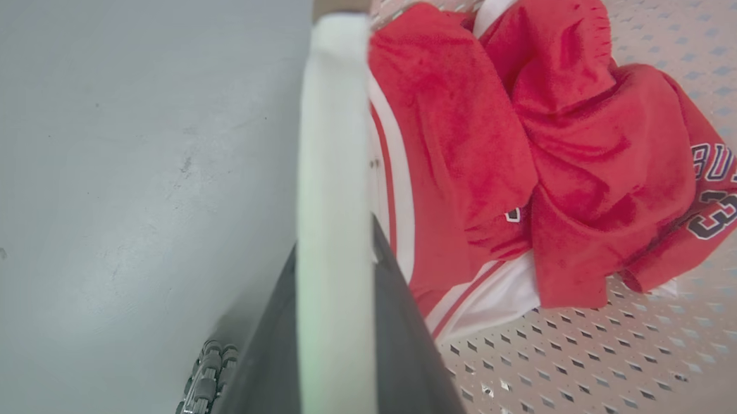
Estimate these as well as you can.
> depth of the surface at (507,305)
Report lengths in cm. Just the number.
27.2
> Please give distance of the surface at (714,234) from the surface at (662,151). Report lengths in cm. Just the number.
6.5
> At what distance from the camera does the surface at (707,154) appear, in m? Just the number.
0.235
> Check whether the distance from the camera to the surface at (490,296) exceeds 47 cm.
no
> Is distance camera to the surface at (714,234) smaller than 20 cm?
no
